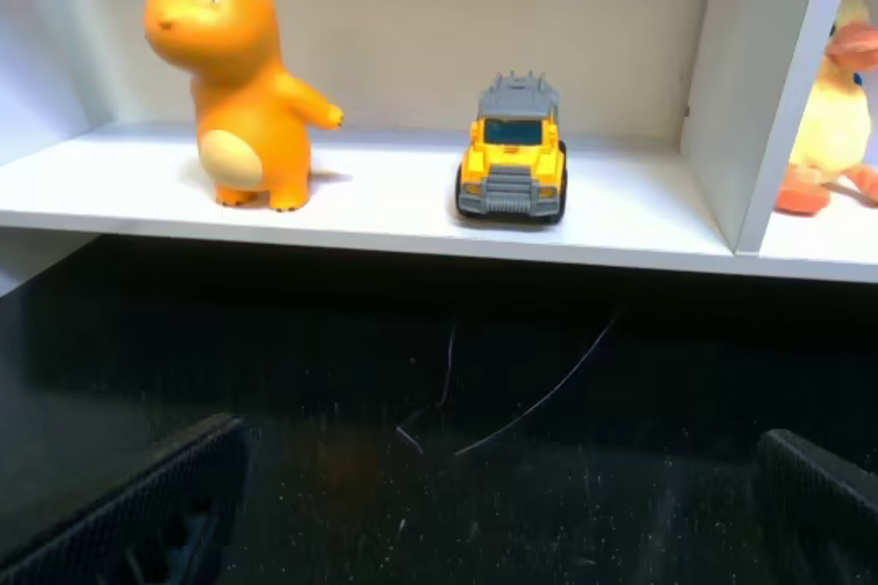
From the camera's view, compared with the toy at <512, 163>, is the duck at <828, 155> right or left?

right

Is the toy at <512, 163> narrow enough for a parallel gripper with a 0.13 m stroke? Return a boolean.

True

